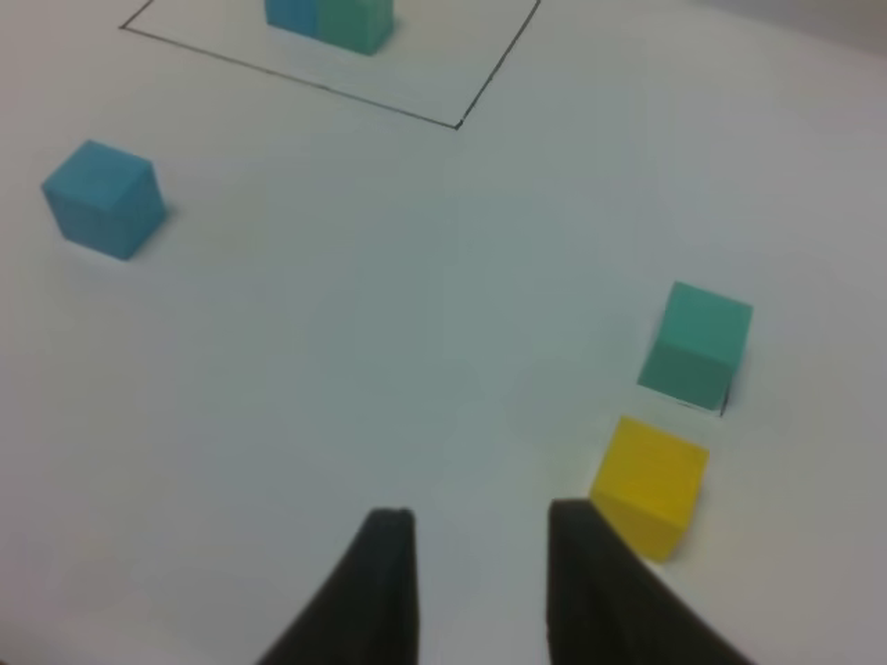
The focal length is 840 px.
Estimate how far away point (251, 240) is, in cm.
47.7
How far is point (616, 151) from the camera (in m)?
0.547
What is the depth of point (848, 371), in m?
0.451
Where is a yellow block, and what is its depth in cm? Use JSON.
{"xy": [650, 485], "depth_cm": 36.0}
